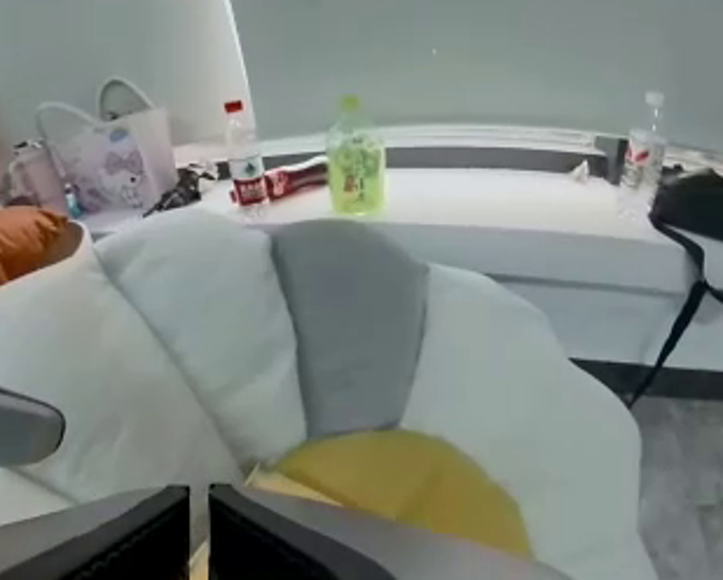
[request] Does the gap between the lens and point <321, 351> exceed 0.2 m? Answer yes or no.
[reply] Yes
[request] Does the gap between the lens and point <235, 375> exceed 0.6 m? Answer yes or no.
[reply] No
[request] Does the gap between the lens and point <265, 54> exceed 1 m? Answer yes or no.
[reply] No
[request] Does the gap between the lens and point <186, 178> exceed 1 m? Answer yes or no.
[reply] No
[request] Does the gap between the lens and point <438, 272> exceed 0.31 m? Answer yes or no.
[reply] Yes
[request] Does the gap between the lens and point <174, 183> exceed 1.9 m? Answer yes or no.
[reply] No
